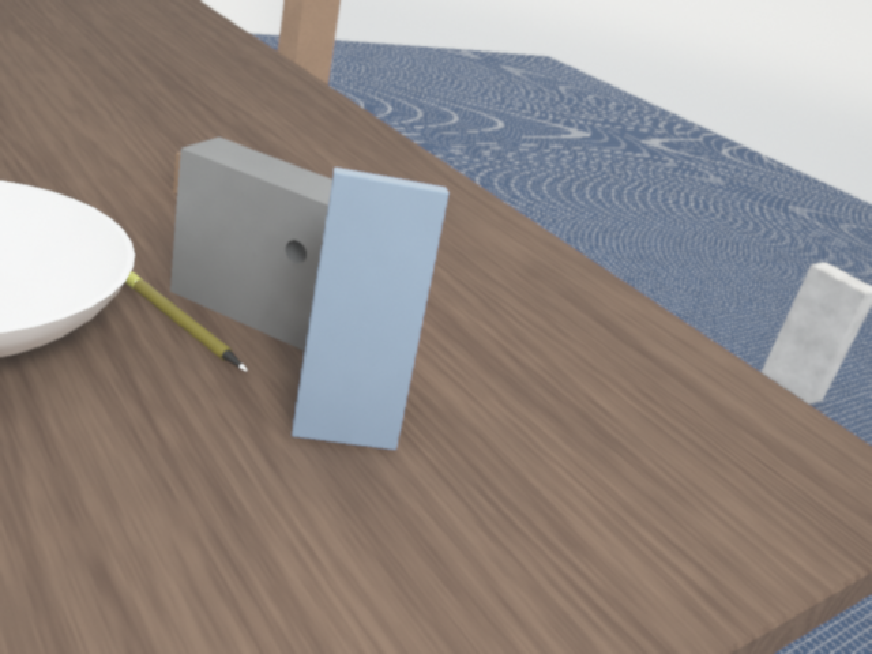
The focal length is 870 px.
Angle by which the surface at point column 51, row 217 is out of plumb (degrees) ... 34
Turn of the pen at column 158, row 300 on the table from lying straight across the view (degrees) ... 42
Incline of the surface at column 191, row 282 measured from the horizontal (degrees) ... 90
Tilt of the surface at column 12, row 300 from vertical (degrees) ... 90
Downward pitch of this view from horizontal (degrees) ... 28
